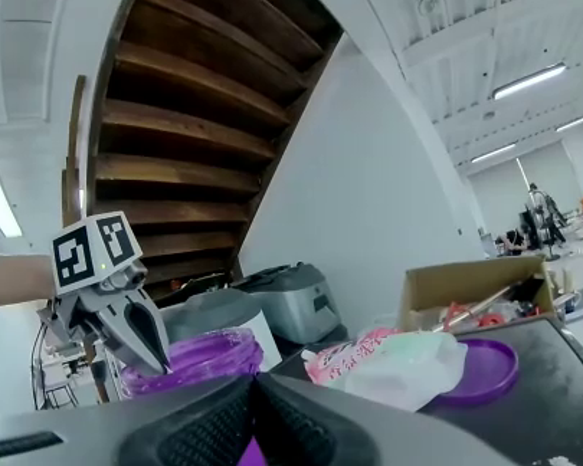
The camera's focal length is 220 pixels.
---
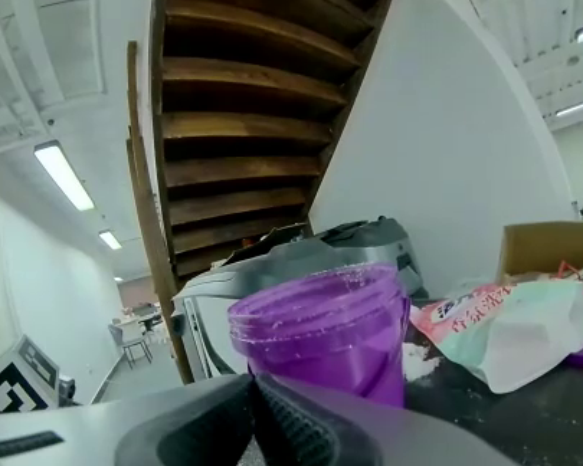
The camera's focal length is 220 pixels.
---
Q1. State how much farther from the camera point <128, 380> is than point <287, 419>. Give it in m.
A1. 2.16m

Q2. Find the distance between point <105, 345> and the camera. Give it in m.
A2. 2.51m

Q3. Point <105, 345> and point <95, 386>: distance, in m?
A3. 0.87m

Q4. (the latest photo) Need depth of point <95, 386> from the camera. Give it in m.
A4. 1.78m

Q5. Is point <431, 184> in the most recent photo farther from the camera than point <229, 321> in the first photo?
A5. yes

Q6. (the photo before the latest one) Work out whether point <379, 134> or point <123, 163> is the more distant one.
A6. point <379, 134>

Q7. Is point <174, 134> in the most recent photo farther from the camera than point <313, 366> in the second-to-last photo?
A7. yes

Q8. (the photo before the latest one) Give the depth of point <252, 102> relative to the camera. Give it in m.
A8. 1.25m

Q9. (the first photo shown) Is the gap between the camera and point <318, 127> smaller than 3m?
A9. yes

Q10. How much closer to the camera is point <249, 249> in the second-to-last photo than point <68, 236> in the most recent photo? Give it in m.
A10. 0.36m

